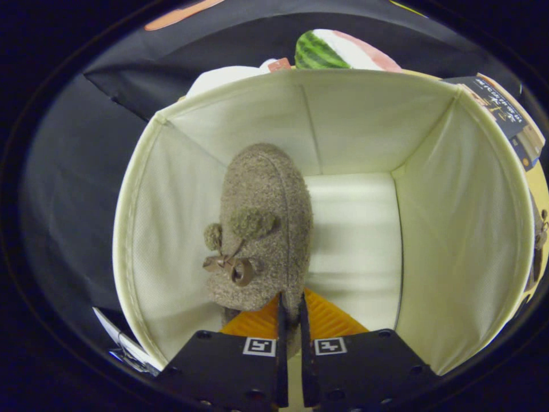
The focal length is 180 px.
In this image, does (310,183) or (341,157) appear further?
(310,183)

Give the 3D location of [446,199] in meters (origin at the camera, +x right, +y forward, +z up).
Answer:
(0.123, 0.089, 0.006)

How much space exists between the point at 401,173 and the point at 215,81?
274mm

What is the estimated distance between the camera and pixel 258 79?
7.5cm

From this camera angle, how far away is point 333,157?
6.42 inches

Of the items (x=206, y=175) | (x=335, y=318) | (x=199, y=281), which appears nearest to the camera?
(x=335, y=318)

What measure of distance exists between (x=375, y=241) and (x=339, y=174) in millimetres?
98

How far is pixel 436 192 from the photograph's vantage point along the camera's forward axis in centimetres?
10.2

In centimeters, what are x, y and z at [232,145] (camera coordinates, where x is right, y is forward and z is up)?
(-3.7, 14.6, 5.9)

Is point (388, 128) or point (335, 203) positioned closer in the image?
point (388, 128)

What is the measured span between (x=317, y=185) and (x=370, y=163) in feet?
0.224

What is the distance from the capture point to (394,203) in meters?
0.180

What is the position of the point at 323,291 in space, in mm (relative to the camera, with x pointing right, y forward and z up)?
(51, 175, -107)

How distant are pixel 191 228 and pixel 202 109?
10.1cm

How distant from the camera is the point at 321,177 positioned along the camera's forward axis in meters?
0.210

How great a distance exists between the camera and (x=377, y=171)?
0.613 ft

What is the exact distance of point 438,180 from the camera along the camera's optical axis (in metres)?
0.098

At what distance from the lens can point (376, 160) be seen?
0.160m

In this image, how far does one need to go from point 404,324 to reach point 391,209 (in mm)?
161

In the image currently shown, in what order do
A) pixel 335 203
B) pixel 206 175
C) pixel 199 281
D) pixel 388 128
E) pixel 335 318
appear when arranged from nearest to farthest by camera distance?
pixel 335 318
pixel 388 128
pixel 199 281
pixel 206 175
pixel 335 203

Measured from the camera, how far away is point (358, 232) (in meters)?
0.184

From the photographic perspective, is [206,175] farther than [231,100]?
Yes

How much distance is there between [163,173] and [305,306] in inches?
5.46
